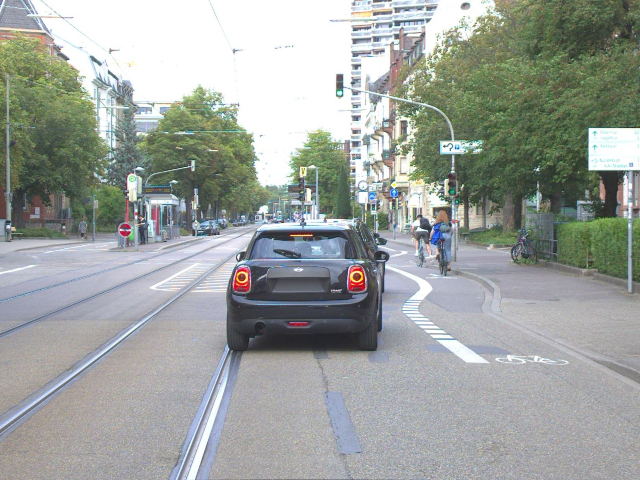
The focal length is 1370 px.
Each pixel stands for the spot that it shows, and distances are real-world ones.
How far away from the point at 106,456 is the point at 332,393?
3.43 meters

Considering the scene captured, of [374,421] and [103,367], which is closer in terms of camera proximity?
[374,421]

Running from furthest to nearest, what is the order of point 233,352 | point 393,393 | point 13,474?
point 233,352 > point 393,393 > point 13,474

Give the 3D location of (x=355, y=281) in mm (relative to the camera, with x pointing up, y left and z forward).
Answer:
(-446, -387, 14829)

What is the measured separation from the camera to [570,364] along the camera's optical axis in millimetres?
14797

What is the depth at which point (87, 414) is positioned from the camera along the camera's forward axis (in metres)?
10.6

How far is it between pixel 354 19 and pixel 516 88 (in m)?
14.7

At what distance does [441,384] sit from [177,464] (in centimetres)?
462

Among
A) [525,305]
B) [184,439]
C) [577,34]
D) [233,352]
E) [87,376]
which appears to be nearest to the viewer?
[184,439]

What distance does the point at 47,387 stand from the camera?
1219 centimetres

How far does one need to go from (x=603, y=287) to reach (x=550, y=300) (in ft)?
7.65

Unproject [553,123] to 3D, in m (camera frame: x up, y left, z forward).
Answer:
(2.77, -5.58, 32.85)

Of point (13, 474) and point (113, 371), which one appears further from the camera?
point (113, 371)

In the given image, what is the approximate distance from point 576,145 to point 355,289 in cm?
1885

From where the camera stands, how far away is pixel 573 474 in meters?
8.36

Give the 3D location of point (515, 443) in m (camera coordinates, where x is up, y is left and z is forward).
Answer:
(-1.40, -1.35, 9.53)

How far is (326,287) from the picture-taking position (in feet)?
49.0

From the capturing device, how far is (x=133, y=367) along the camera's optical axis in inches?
548

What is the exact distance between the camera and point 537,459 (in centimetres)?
895

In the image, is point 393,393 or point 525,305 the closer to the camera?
point 393,393

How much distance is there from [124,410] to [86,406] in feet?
1.31

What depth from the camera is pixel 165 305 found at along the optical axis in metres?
24.0

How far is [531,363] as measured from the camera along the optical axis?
14743 mm
